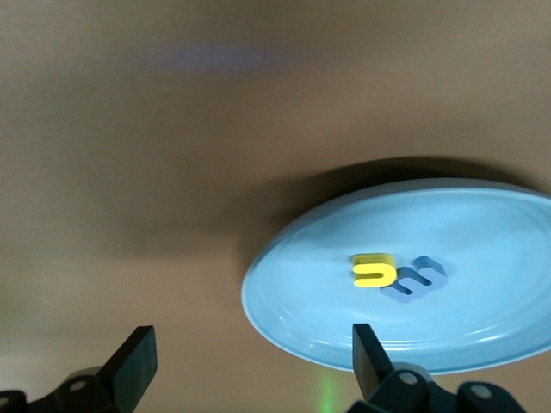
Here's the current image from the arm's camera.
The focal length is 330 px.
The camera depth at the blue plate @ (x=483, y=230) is 0.170 meters.
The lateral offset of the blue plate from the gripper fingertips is 0.117 meters right.
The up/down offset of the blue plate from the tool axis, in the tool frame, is 0.047 meters up.
